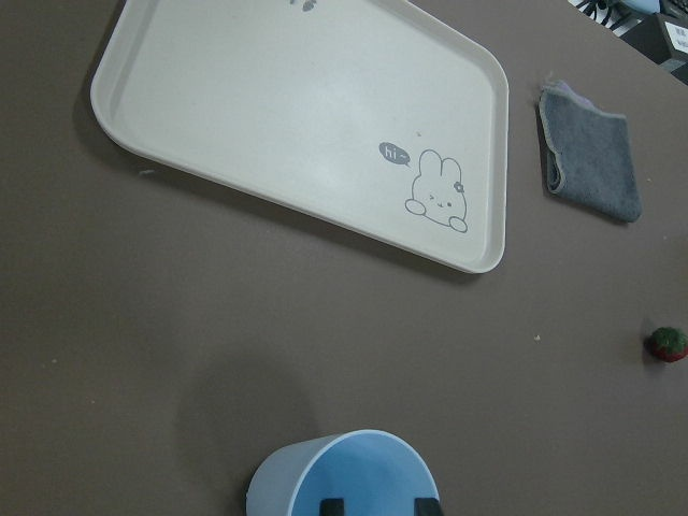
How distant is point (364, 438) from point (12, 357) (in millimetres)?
172

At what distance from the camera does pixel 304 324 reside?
313mm

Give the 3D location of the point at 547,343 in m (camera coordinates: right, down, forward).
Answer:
(0.167, 0.068, 0.411)

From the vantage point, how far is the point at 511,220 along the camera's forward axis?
1.406 ft

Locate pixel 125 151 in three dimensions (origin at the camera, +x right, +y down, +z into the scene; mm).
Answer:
(-127, -64, 289)

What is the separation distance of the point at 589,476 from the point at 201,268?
0.338m

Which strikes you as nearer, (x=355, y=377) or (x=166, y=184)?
(x=166, y=184)

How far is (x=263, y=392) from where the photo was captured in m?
0.289

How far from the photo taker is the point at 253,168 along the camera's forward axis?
323 mm

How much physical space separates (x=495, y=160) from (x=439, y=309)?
15.4 cm

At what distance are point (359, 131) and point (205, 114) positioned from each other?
114 millimetres

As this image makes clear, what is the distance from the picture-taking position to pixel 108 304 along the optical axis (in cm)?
26.3

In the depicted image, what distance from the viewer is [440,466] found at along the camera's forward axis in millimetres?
332

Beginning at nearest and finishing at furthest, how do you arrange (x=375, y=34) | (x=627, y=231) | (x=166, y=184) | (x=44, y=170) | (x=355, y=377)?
(x=44, y=170), (x=166, y=184), (x=355, y=377), (x=375, y=34), (x=627, y=231)

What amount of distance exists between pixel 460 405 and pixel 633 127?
0.417m

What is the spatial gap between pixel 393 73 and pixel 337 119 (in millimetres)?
78

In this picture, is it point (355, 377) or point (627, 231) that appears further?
point (627, 231)

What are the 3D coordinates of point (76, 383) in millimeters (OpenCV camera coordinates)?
(-132, 60, 247)

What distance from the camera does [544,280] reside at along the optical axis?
42.9 cm

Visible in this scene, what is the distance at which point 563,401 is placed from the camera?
0.401 metres

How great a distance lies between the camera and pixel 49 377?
0.793 feet

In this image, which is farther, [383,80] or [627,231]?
[627,231]

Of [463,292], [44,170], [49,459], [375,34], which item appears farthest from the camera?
[375,34]
